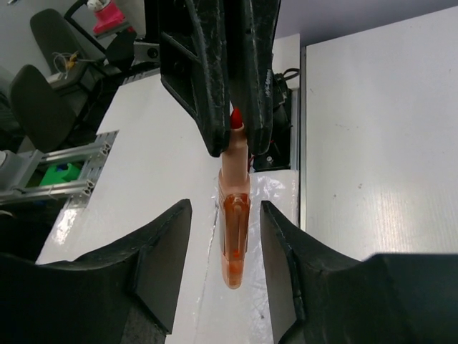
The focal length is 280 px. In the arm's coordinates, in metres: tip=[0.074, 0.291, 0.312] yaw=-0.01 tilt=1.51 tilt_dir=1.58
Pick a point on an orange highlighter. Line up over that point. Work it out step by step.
Orange highlighter: at (234, 177)
Spot straight below the gripper: (313, 308)
Gap right in the image ≈ 0.020 m (as if seen from straight overhead; perspective puts the point's pixel left of the landing spot)
Gap up in the image ≈ -0.009 m (as if seen from straight overhead; perspective puts the point's pixel above the landing spot)
Image right, in the arm's axes = (cos(yaw), sin(yaw)) = (cos(-0.01), sin(-0.01)) = (1.000, -0.010)
Image up, in the arm's axes = (-sin(yaw), cos(yaw)) = (0.010, 1.000)
Move = gap right × image right + gap up × image up = 0.020 × (1.000, -0.010) + (-0.009) × (0.010, 1.000) = (0.020, -0.009) m
New position = tip + move = (0.074, 0.291) + (0.020, -0.009) = (0.094, 0.282) m
Length of the move = √(0.020² + (-0.009)²) = 0.022 m
Lined up to begin with (within 0.02 m)? 0.022 ≥ 0.02, so no
